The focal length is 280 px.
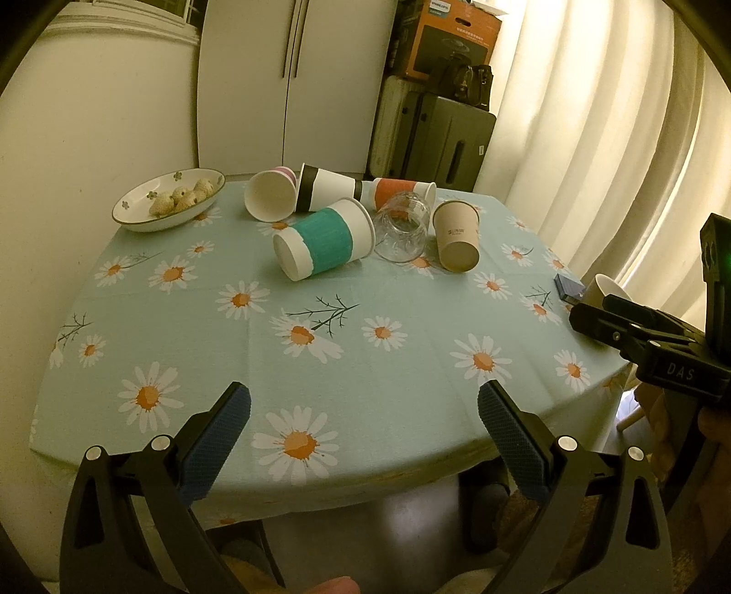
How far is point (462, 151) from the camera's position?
43.41 inches

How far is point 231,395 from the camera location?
0.092 m

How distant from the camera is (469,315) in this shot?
29.9 centimetres

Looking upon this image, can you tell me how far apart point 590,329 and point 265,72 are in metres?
1.635

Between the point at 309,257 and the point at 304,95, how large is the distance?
4.690 ft

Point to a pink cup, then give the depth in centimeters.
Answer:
[269,194], 34.8 centimeters

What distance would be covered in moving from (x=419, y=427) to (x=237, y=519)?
0.170 m

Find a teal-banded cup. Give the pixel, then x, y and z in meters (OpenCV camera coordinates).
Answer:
[324, 242], at (-0.041, -0.061, 0.268)

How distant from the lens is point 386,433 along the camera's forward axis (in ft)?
0.631

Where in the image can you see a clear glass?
(401,226)

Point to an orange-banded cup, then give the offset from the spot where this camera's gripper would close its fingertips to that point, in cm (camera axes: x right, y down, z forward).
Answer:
(396,187), offset (4.4, -20.7, 25.5)

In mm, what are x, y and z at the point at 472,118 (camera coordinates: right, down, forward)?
(465, -827, 981)

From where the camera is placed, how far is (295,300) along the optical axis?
27.3 cm

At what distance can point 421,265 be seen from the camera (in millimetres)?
351

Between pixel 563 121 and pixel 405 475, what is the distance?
1210 mm

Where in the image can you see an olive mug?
(605, 288)

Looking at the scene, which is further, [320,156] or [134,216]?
[320,156]

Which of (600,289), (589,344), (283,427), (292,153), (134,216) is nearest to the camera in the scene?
(283,427)

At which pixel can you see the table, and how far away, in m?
(366,347), 0.247 m

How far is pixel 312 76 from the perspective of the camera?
109.5cm

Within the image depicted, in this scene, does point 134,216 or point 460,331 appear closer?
point 460,331

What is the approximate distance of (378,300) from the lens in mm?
291

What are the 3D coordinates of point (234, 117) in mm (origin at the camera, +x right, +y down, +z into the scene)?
(-711, -1013, 1145)
